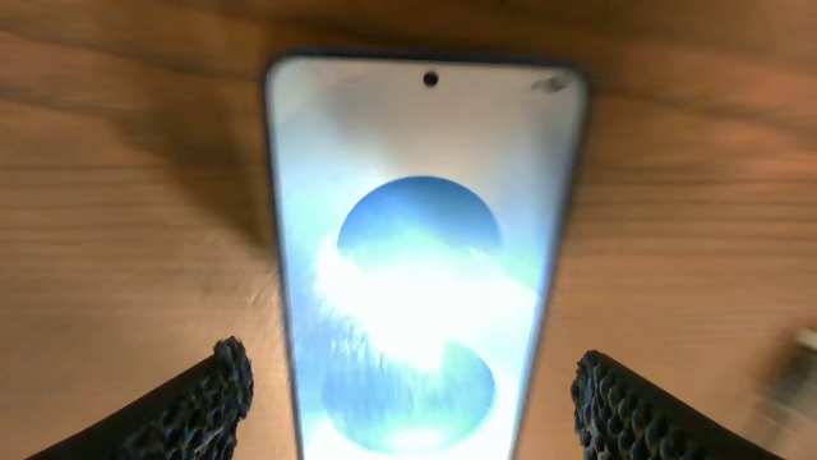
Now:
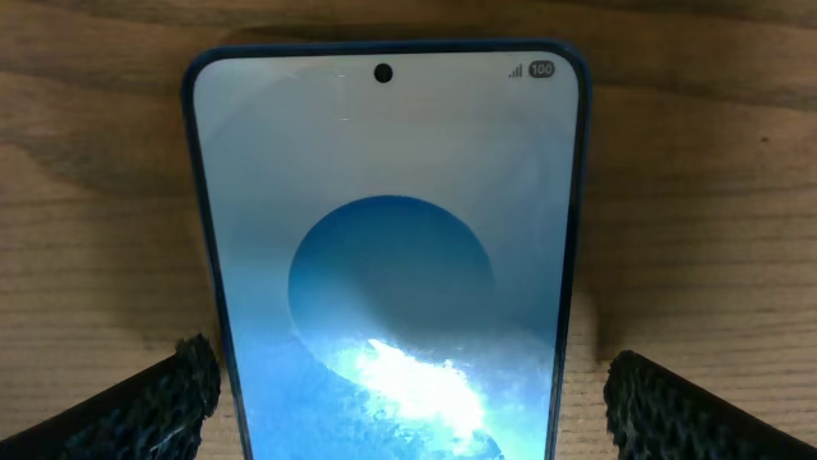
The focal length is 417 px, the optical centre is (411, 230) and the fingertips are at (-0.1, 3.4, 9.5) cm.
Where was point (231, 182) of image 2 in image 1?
[295, 159]
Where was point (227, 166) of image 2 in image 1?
[293, 146]
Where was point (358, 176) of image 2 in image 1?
[402, 159]
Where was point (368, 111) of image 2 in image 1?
[415, 110]
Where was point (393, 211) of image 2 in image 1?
[425, 189]
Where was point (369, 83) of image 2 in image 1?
[419, 87]
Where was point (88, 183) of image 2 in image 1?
[162, 152]
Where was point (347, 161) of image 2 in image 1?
[391, 148]
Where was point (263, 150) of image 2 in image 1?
[323, 134]
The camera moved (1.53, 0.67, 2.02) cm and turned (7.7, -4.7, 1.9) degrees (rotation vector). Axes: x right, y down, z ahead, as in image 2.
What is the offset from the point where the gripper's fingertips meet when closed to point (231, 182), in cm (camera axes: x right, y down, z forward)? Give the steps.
Match in image 1: (295, 159)
Lens distortion: small
Without the rotation = (295, 159) rotated by (-7.7, 4.7, -1.9) degrees = (331, 220)
Parallax in x = 331 - 231 = 100 px
Pixels from centre = 331 - 411 = -80 px
Depth = (focal length * move right - pixels from centre * move ahead) / parallax = (417 * 1.53 - (-80) * 2.02) / 100 = (638.01 - (-161.6)) / 100 = 799.61 / 100 = 8.0 cm
Right of the camera = (x - centre x) * depth / focal length = (231 - 411) * 8.0 / 417 = -3.5 cm
Down from the camera = (y - centre y) * depth / focal length = (182 - 230) * 8.0 / 417 = -0.9 cm
Offset = (right, down, depth) - fingertips = (-3.5, -0.9, 8.0) - (-0.1, 3.4, 9.5) = (-3.4, -4.3, -1.5) cm
Between the fingers? no
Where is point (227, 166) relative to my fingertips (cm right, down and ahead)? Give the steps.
Match in image 1: (293, 146)
Lens distortion: small
Without the rotation = (293, 146) rotated by (-7.7, 4.7, -1.9) degrees = (329, 207)
Parallax in x = 329 - 227 = 102 px
Pixels from centre = 329 - 411 = -82 px
Depth = (focal length * move right - pixels from centre * move ahead) / parallax = (417 * 1.53 - (-82) * 2.02) / 102 = (638.01 - (-165.64)) / 102 = 803.65 / 102 = 7.9 cm
Right of the camera = (x - centre x) * depth / focal length = (227 - 411) * 7.9 / 417 = -3.5 cm
Down from the camera = (y - centre y) * depth / focal length = (166 - 230) * 7.9 / 417 = -1.2 cm
Offset = (right, down, depth) - fingertips = (-3.5, -1.2, 7.9) - (-0.1, 3.4, 9.5) = (-3.4, -4.6, -1.6) cm
Between the fingers? no
